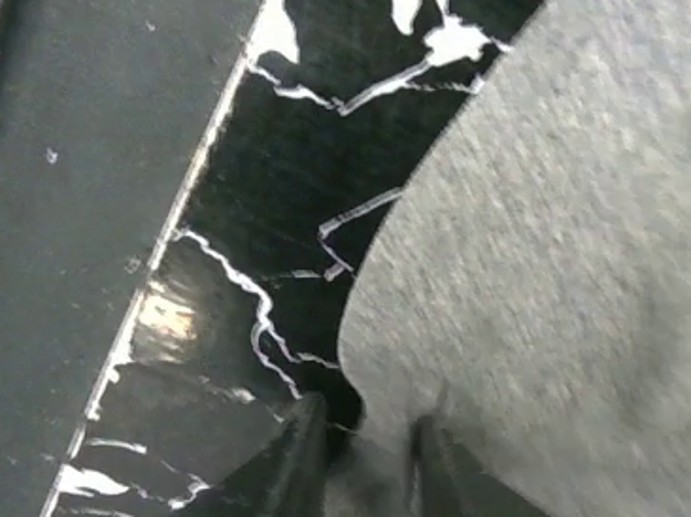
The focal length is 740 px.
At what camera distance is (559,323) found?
0.444ft

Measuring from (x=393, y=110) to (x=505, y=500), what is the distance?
70mm

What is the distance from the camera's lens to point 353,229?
138mm

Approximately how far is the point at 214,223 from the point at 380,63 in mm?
41

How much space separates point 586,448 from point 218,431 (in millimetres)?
76

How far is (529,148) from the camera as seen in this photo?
12.7cm

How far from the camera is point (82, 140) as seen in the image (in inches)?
5.24

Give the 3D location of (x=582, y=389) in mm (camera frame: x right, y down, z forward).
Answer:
(46, 25, 139)

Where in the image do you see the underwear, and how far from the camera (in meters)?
(673, 246), 0.131 meters

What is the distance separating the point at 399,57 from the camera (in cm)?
12.7

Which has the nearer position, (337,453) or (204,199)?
(204,199)

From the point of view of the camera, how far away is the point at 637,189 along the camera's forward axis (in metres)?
0.128

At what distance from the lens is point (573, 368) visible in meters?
0.138

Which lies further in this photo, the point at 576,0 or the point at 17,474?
the point at 17,474

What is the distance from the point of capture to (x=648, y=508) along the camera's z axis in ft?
0.483

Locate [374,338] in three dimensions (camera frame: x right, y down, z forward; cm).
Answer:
(0.6, 1.5, 14.0)

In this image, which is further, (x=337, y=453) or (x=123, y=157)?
(x=337, y=453)
